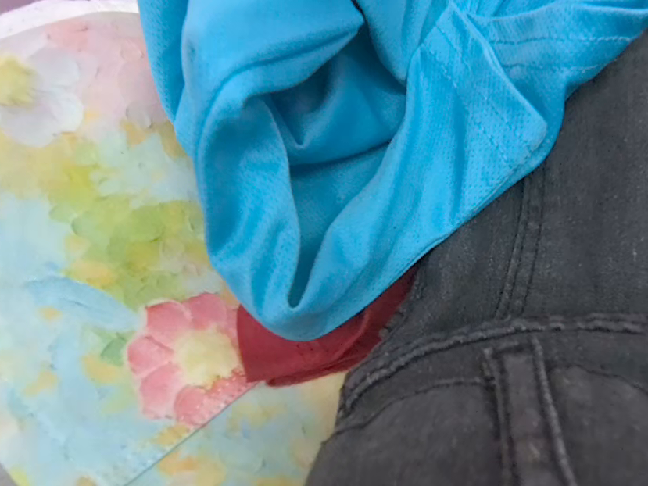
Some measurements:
What's the z-distance of the surface at x=162, y=344 from the camera (mm)? Format: JSON
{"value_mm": 181}
What's the z-distance of the surface at x=509, y=134 from the camera (mm)? Format: JSON
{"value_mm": 153}
What's the z-distance of the surface at x=562, y=243 from the camera (mm)? Format: JSON
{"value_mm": 155}
What's the z-distance of the surface at x=337, y=380 from the camera (mm)? Format: JSON
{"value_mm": 178}
What's the z-distance of the surface at x=401, y=206 from the camera (mm)? Format: JSON
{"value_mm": 163}
What's the z-distance of the surface at x=64, y=244 from the camera (mm)? Format: JSON
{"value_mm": 185}
